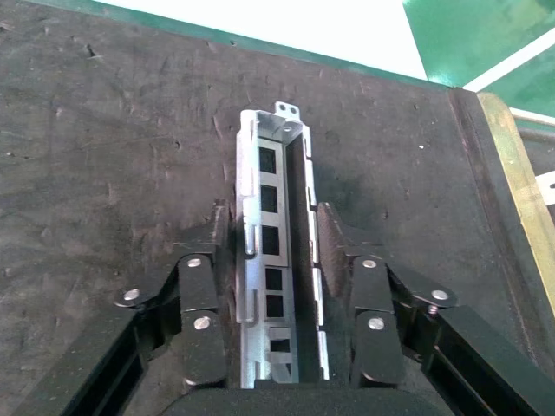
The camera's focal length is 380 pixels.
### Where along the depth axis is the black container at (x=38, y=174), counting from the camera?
About 13.5 cm

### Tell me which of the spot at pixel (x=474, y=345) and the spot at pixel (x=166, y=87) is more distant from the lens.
The spot at pixel (x=166, y=87)

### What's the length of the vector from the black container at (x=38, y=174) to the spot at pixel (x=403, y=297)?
About 13.4 cm

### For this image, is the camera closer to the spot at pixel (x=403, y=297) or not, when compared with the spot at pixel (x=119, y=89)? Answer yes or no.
Yes

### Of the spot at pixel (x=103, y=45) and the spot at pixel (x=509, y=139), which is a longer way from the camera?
The spot at pixel (x=509, y=139)

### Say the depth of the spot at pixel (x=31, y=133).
About 13.8 cm

